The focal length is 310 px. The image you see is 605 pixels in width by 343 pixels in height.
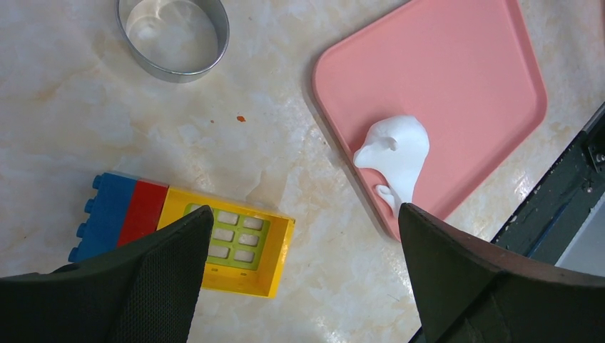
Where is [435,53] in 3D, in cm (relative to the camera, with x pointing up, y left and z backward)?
(13.1, -14.2, -34.1)

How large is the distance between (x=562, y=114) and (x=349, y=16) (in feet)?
1.246

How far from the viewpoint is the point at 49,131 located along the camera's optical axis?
20.4cm

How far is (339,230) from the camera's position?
0.994ft

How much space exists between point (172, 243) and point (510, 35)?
468mm

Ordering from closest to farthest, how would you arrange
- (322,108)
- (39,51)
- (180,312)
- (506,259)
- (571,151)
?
(506,259) → (180,312) → (39,51) → (322,108) → (571,151)

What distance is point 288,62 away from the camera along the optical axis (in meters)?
0.272

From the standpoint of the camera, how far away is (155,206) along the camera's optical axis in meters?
0.204

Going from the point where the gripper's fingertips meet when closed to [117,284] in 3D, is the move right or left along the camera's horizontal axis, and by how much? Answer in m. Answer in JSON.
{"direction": "left", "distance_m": 0.046}

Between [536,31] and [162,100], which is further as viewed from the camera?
[536,31]

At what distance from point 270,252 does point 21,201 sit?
6.78 inches

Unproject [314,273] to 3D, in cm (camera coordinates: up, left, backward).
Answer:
(-9.7, -0.7, -29.3)

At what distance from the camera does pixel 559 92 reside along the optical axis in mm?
449

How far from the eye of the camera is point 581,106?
0.475 m

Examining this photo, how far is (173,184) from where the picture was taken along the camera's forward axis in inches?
9.35

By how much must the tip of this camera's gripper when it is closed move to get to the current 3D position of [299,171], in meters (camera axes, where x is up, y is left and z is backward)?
(0.020, 0.008, -0.132)

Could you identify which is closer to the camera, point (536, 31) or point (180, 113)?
point (180, 113)

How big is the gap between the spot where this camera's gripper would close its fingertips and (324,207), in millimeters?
147

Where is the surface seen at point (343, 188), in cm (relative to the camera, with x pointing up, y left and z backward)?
(-1.6, -3.5, -30.2)

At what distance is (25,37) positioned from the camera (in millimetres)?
197

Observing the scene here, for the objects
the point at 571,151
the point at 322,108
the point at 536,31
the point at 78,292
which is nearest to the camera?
the point at 78,292

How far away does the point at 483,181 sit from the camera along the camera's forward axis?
38.8 cm

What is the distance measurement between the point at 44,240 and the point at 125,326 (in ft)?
0.605

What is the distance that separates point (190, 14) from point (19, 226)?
189 millimetres

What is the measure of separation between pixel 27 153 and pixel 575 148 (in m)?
0.654

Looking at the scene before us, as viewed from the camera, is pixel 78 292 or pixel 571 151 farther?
pixel 571 151

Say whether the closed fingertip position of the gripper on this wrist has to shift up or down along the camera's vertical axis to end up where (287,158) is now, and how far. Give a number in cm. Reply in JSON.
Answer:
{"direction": "up", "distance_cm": 3.1}
